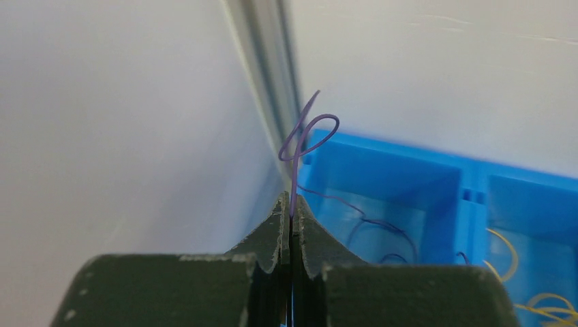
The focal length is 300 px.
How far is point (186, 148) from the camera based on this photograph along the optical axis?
0.177m

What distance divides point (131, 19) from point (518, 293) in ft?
1.320

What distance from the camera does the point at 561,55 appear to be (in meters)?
0.167

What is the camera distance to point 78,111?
0.110 m

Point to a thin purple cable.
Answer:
(303, 139)

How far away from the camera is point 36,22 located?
9.1cm

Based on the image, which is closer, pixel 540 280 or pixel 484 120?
pixel 484 120

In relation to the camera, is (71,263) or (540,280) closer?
(71,263)

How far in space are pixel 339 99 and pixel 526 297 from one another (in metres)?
0.282

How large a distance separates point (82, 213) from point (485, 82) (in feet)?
0.798

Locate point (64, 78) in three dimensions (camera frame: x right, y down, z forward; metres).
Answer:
(-0.081, -0.031, 0.102)

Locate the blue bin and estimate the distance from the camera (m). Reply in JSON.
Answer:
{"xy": [422, 171], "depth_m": 0.285}

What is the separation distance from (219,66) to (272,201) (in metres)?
0.204

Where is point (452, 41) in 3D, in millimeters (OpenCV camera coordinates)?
(99, -78, 181)

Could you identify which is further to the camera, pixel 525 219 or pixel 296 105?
pixel 525 219

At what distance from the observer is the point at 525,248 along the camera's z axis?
0.323m

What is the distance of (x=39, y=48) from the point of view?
93 mm

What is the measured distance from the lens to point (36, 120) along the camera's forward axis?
0.320 ft

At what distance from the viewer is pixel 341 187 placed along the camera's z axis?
37.1 centimetres
